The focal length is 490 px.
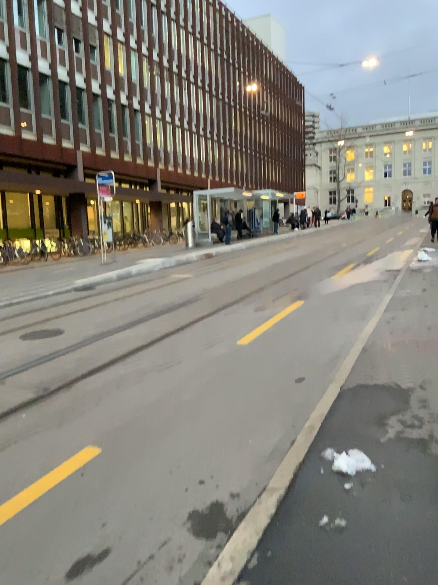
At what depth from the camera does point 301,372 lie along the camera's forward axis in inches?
190

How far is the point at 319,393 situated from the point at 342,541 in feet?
6.88

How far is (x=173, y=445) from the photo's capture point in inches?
141

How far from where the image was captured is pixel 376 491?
2.64 meters

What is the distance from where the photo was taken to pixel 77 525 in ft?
8.81

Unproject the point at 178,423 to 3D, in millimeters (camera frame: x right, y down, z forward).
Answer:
(-328, 1117, 3982)

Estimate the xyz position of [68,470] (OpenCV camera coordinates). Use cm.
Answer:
(-100, 124, 326)

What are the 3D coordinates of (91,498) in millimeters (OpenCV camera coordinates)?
(-770, 1287, 2955)

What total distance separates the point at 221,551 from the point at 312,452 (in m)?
1.03

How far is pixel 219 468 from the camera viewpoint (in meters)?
3.20

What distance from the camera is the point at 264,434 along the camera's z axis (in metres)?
3.65

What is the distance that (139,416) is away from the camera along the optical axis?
164 inches

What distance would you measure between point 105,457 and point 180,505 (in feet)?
2.98

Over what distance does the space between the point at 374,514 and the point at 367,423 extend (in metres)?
1.12

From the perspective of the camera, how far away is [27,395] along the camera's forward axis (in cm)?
465

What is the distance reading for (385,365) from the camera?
476 centimetres
